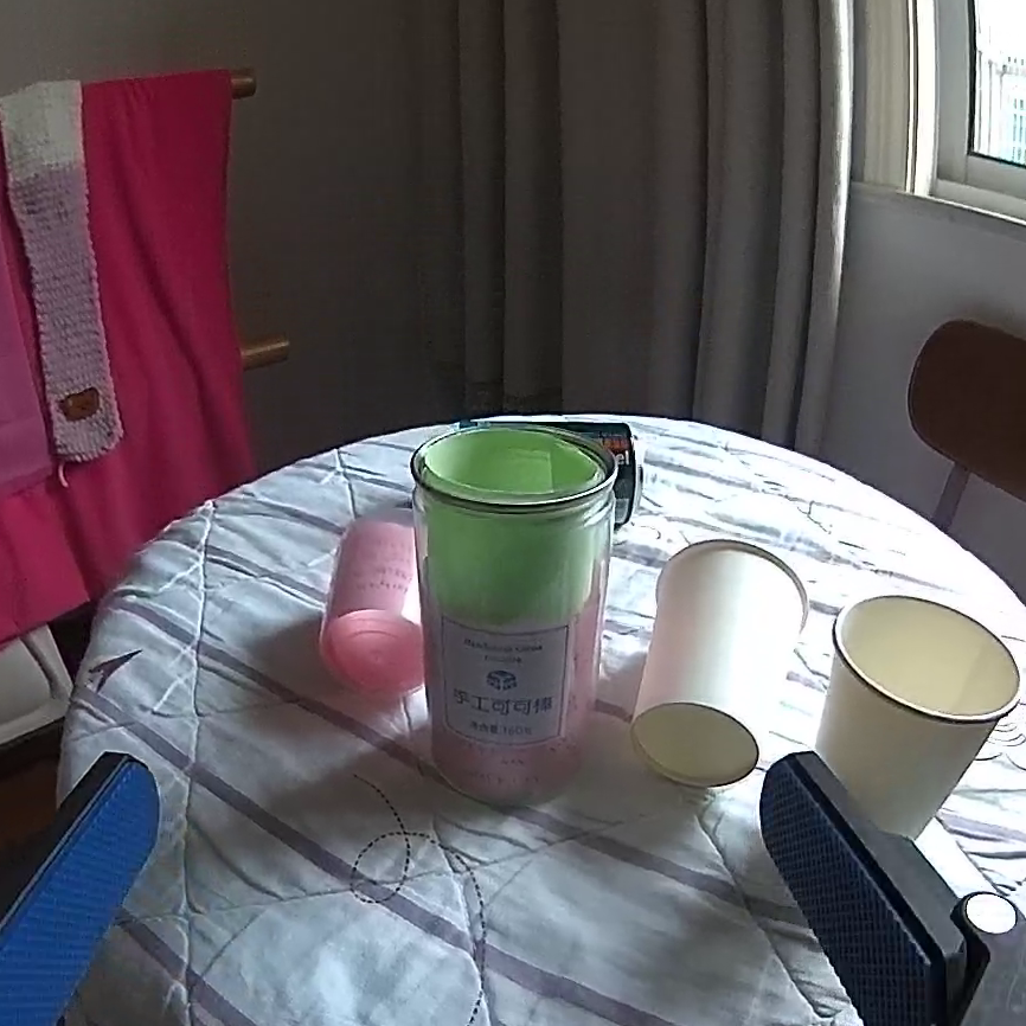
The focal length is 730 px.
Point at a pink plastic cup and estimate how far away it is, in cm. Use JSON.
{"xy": [371, 613], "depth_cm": 30.2}
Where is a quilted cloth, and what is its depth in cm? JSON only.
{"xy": [528, 974], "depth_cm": 20.6}
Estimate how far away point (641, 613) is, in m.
0.37
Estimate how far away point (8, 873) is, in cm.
7.3
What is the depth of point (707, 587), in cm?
28.8
